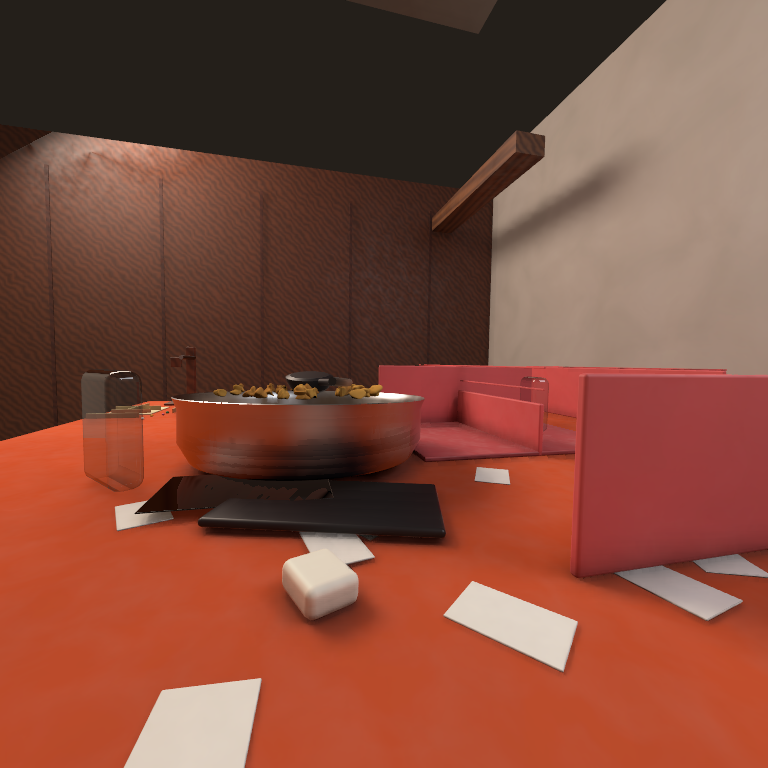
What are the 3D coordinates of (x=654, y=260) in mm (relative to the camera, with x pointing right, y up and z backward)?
(1201, 549, -1619)

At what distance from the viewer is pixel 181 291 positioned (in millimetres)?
2425

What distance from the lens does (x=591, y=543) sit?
354 millimetres

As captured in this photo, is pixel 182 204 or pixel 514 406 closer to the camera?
pixel 514 406

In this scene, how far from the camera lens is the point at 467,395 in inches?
45.89

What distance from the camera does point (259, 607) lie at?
30.7 cm

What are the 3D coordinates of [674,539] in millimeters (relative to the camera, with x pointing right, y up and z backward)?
(302, -162, -379)

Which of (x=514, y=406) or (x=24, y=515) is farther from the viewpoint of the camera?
(x=514, y=406)

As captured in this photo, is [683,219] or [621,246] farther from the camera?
[621,246]

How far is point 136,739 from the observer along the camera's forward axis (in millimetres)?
199

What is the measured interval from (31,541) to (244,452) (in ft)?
0.796

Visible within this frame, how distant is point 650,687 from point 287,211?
111.91 inches

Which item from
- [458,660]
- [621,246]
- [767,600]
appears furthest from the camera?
[621,246]

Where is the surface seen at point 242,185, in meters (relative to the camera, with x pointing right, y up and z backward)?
(-0.962, 1.349, -2.477)

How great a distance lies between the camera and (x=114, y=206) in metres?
2.306

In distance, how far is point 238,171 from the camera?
2466 millimetres

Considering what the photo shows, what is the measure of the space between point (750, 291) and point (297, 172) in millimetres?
2561

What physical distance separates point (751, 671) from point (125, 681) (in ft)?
1.372

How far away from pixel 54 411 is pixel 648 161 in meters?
3.529

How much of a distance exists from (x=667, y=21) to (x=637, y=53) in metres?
0.141

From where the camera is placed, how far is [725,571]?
369 millimetres

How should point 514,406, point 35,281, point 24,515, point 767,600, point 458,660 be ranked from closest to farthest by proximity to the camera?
point 458,660 < point 767,600 < point 24,515 < point 514,406 < point 35,281

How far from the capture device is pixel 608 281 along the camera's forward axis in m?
1.855
